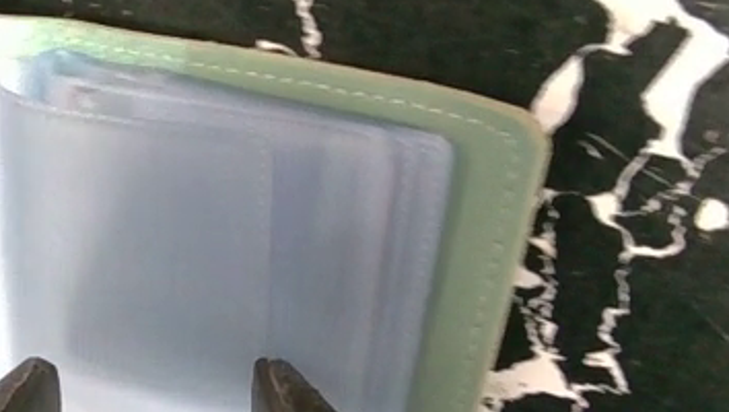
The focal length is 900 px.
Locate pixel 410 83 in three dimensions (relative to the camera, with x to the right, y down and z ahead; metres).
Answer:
(0.006, -0.018, 0.138)

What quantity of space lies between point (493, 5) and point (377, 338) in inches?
2.26

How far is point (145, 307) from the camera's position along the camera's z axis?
0.16 meters

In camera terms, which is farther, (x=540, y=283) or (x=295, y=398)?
(x=540, y=283)

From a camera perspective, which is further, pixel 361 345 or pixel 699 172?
pixel 361 345

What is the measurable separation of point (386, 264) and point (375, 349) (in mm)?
16

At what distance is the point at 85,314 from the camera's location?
168 millimetres

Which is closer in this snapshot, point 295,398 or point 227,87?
point 295,398

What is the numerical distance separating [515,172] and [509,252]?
1.3 centimetres

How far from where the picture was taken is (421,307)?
151 millimetres

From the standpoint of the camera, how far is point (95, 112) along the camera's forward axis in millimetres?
151

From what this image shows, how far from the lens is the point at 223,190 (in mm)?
151

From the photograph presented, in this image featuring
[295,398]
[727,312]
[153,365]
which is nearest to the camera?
[295,398]

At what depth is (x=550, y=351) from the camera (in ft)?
0.50

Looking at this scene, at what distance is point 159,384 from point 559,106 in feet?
0.30

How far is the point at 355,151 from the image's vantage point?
143 mm

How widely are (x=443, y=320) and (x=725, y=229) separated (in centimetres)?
4.3

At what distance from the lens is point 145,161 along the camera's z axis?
0.498 feet

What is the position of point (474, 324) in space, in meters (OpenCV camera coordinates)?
(0.017, 0.019, 0.150)

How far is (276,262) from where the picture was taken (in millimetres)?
153

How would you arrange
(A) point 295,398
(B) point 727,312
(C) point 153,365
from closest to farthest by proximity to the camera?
(A) point 295,398 < (B) point 727,312 < (C) point 153,365

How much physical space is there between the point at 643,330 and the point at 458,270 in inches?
1.15

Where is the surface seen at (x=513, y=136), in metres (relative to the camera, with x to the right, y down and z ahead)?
(0.021, -0.010, 0.137)
